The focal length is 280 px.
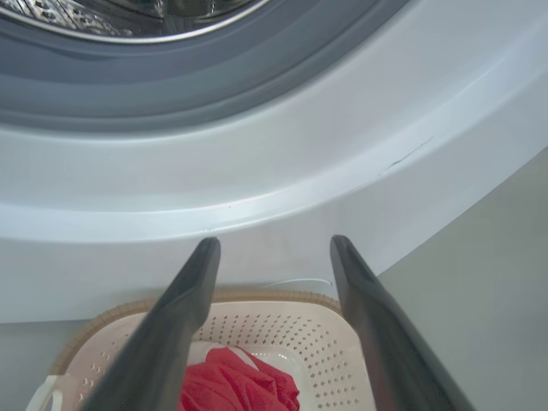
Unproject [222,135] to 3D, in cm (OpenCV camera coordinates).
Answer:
(-3.1, -4.3, 17.1)

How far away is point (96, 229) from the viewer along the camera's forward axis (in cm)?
20.4

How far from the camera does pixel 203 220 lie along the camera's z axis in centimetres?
21.5

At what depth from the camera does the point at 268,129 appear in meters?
0.170

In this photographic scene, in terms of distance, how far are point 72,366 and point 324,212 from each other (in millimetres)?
251

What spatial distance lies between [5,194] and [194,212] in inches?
5.23

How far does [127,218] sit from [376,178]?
0.183 m

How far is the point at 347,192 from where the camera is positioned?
0.196 meters

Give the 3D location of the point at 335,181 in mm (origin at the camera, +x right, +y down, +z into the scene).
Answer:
(43, -17, 193)

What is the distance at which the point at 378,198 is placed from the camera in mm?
203

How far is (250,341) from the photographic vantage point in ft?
1.186

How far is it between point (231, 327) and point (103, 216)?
207 millimetres

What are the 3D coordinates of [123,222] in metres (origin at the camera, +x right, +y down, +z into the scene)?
(-0.114, 0.013, 0.207)

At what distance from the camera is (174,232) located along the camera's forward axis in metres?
0.214

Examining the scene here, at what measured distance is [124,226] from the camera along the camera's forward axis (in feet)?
0.681

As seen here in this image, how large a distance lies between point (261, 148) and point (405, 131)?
9.0cm

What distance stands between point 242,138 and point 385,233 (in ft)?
0.502

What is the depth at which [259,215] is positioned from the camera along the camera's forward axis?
212mm
